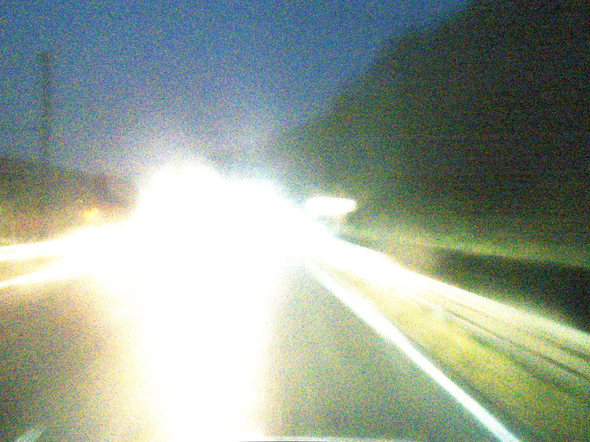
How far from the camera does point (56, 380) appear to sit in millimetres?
5478

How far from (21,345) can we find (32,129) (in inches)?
933

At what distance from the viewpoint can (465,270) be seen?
1259cm

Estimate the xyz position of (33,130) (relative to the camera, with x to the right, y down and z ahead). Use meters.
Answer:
(-12.52, -4.15, 28.23)

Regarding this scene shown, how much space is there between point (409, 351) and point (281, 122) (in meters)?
27.0

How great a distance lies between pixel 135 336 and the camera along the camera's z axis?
24.1 feet

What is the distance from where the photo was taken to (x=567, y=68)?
55.7ft

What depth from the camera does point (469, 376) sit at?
6161mm

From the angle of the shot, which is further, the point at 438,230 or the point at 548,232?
the point at 438,230

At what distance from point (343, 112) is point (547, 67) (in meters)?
16.5

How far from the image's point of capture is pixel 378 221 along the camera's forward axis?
2891 centimetres

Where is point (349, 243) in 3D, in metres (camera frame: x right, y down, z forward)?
(2.58, 1.01, 28.09)

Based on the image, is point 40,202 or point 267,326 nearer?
point 267,326

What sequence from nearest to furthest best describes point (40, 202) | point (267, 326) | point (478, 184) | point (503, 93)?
1. point (267, 326)
2. point (478, 184)
3. point (503, 93)
4. point (40, 202)

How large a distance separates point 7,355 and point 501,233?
11137 millimetres

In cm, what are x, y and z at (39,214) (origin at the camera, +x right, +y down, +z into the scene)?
(-1222, -27, 2823)

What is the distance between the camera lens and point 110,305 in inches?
401

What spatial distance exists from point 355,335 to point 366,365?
154 centimetres

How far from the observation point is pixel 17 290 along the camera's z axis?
40.3 feet

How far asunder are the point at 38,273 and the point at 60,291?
13.5 ft

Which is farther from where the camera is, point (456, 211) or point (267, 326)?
point (456, 211)

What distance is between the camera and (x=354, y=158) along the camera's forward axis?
3324 cm

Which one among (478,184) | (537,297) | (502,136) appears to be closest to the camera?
(537,297)
